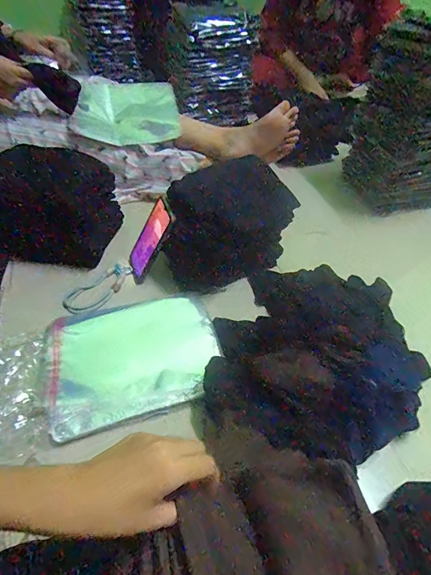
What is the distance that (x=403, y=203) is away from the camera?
0.93 m

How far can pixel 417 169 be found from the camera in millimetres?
859

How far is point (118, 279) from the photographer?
716 mm

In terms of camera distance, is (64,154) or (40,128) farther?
(40,128)

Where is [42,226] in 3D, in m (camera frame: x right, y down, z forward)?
(-0.344, -0.122, 0.704)

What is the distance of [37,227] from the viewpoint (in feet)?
2.29

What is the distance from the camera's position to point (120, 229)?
2.628 feet

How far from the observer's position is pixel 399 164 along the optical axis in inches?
34.86

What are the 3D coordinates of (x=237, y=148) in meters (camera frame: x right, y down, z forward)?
(0.054, -0.343, 0.865)

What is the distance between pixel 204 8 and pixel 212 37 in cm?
6.4

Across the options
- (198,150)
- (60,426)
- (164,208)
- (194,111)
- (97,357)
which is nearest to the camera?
(60,426)

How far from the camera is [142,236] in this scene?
2.277 ft

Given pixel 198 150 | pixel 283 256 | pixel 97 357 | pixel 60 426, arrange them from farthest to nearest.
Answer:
pixel 283 256
pixel 198 150
pixel 97 357
pixel 60 426

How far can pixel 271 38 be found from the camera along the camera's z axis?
898 mm

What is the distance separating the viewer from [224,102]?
0.98 m

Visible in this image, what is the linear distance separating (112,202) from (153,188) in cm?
15.2

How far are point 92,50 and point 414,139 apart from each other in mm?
838

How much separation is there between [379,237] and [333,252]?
130mm

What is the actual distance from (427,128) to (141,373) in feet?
2.64

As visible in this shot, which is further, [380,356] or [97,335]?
[97,335]

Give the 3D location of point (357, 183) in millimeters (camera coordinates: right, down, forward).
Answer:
(384, -282, 962)

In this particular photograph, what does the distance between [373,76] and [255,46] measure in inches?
11.98

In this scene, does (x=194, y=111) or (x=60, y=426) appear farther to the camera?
(x=194, y=111)
